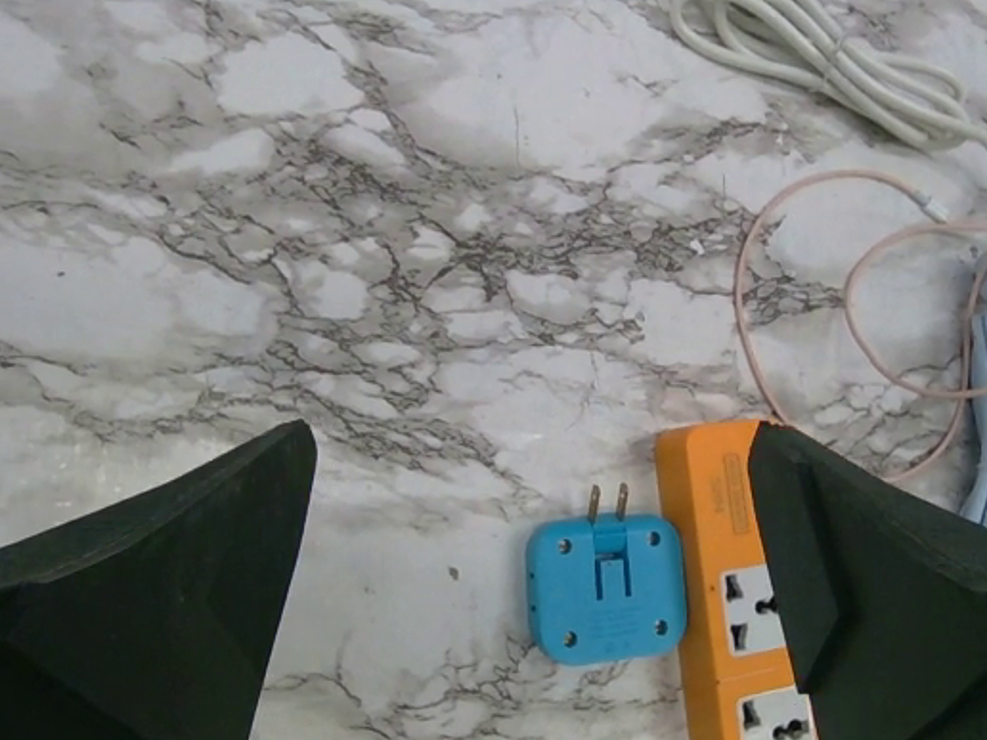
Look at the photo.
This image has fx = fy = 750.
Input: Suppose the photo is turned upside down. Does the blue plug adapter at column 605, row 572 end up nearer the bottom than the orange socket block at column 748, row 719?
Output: yes
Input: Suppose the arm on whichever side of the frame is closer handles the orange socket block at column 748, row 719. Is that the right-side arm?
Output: yes
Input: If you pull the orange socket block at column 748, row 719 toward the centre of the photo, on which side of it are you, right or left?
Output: left
